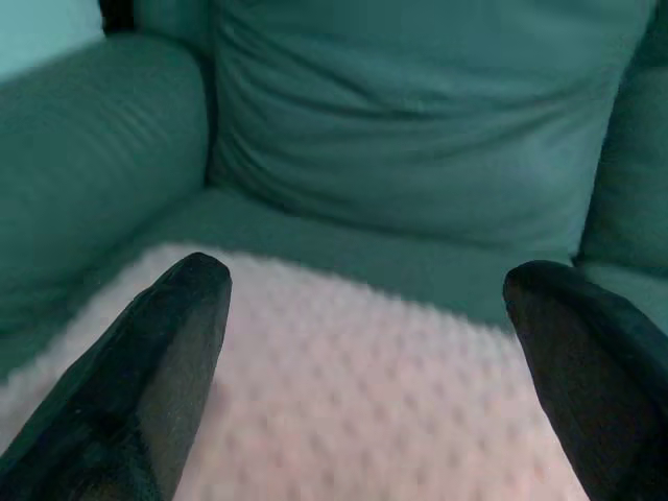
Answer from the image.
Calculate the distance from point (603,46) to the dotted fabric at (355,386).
439 mm
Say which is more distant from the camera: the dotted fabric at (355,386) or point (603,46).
point (603,46)
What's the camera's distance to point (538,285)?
89 mm
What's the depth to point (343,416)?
229 mm
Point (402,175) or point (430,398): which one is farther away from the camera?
point (402,175)
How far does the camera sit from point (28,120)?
411 mm
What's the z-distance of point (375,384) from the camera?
244 mm
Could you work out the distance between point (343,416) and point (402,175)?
317 mm
